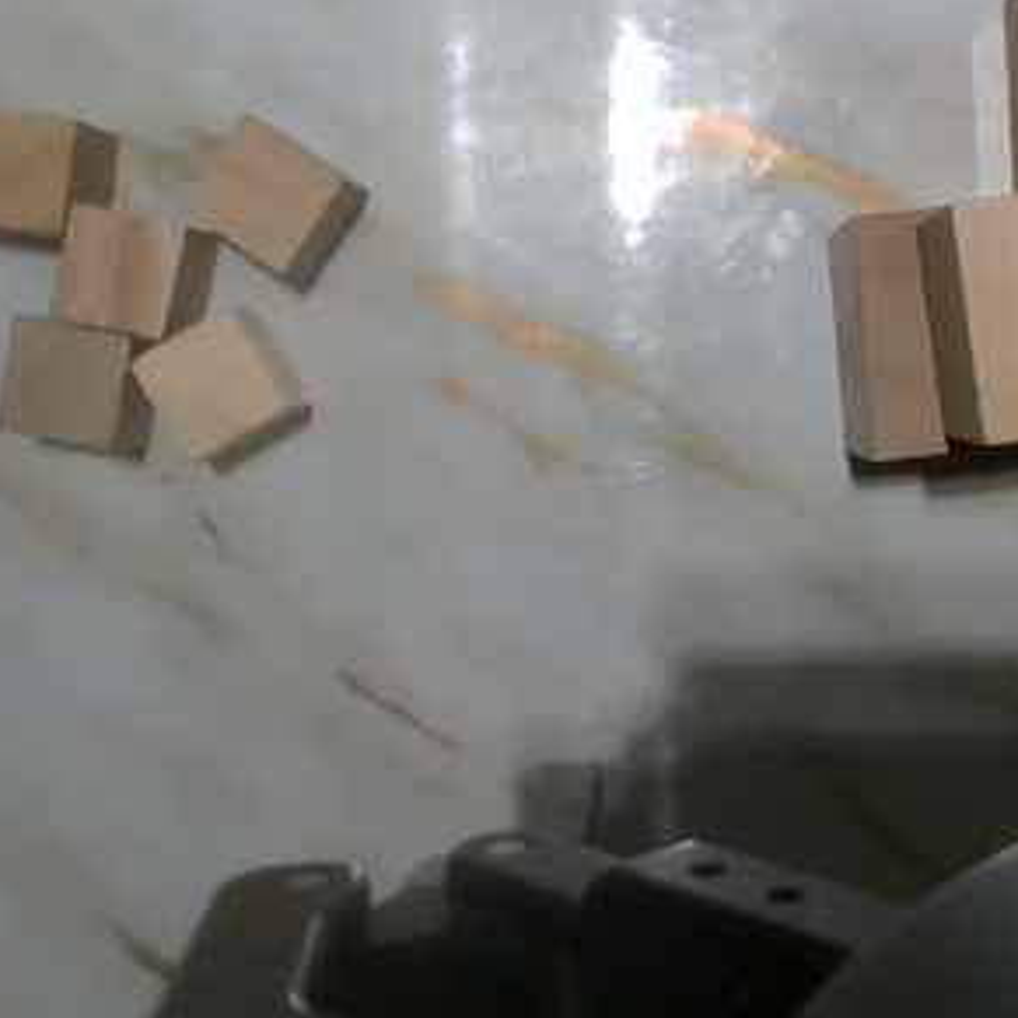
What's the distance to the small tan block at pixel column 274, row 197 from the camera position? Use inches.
15.7
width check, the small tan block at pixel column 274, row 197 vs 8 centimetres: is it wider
no
